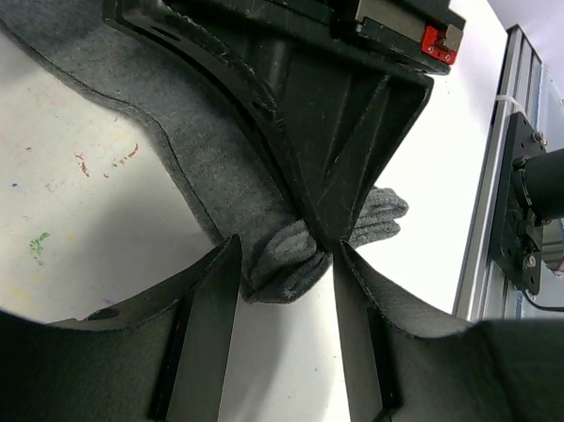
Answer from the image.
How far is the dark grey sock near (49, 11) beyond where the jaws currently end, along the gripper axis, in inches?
I'd say 2.3 inches.
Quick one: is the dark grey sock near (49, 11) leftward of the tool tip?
yes
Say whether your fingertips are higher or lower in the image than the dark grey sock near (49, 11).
In the image, the fingertips appear lower than the dark grey sock near (49, 11).
